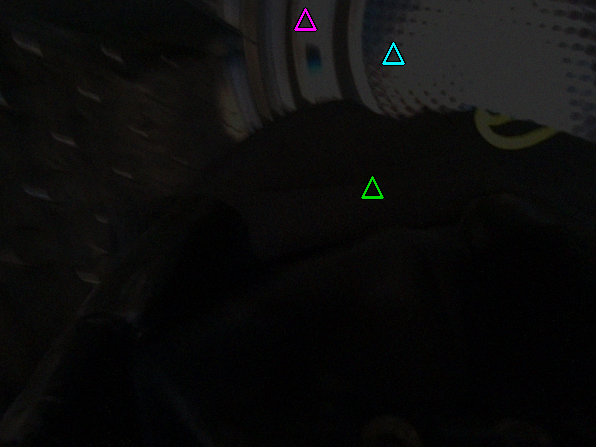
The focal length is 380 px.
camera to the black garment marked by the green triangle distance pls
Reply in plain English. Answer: 0.10 m or so.
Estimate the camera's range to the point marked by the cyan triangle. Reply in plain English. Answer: 0.45 m or so.
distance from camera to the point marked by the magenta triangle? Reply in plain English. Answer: It's 0.45 m away.
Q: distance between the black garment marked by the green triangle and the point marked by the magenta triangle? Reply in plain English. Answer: Approximately 0.42 m.
